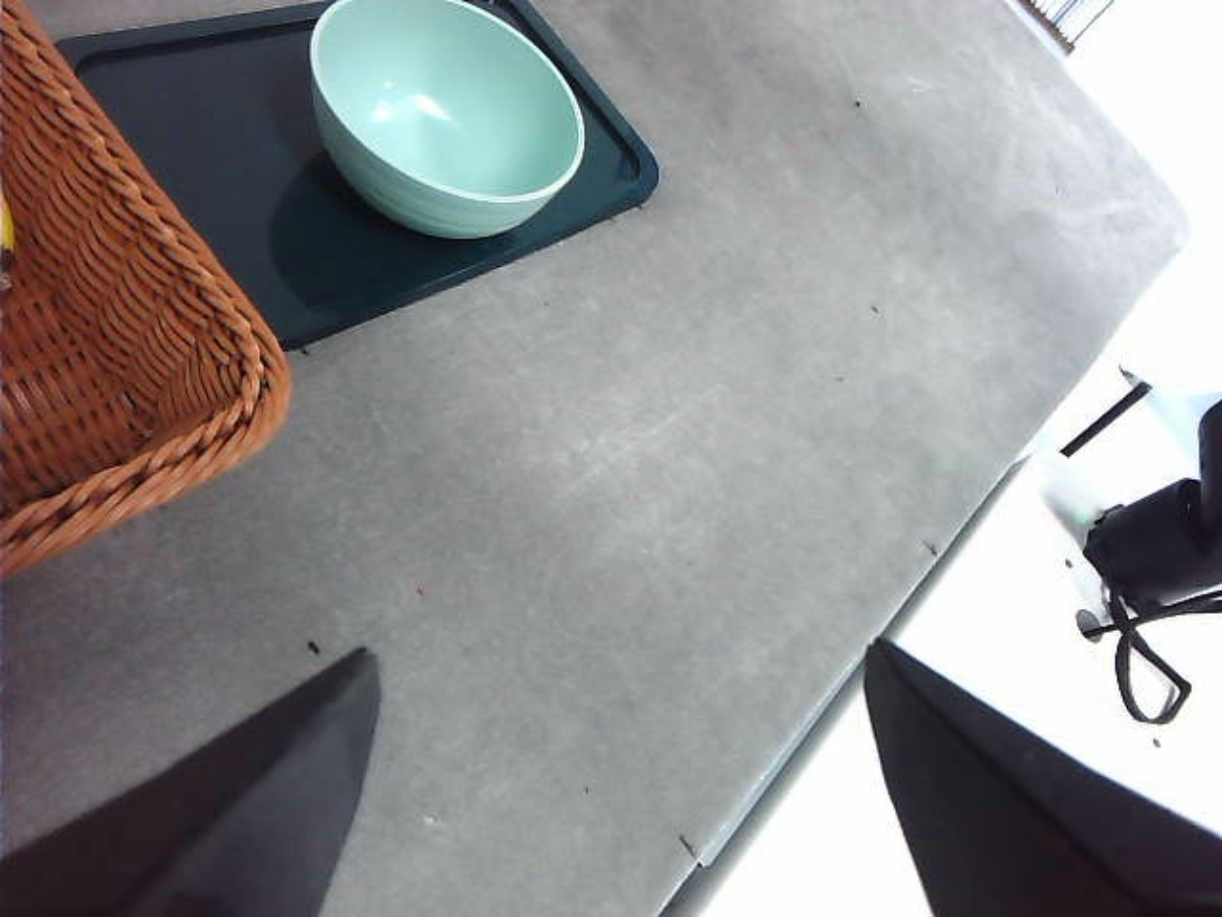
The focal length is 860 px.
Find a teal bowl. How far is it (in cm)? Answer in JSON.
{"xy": [451, 125], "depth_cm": 43.3}
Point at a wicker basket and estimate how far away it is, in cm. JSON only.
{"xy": [142, 371], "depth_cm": 30.1}
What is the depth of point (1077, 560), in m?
0.523
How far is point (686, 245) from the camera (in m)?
0.494
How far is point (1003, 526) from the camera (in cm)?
50.8
